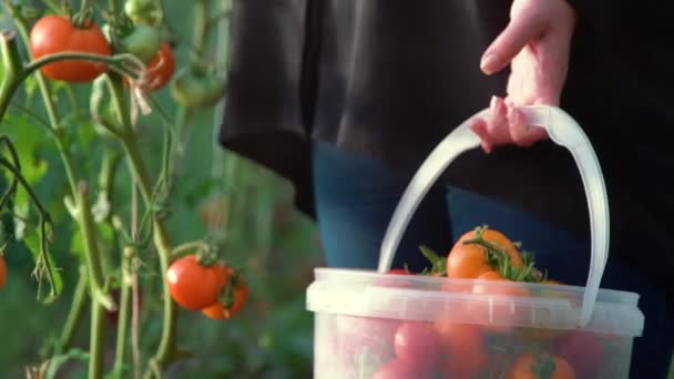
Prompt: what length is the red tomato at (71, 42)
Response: 0.06 metres

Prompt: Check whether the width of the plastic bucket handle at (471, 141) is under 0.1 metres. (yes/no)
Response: no

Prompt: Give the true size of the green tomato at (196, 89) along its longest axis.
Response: 0.05 metres

